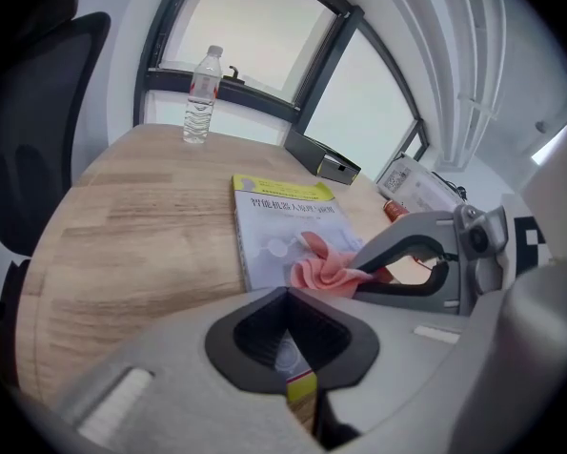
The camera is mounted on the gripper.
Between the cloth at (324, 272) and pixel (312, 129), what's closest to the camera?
The cloth at (324, 272).
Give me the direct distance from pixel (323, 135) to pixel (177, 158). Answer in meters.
1.072m.
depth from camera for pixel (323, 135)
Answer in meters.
0.961m.
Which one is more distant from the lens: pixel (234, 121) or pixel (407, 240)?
Pixel (234, 121).
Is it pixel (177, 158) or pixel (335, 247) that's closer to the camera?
Pixel (335, 247).
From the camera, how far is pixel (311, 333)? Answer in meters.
0.074m.
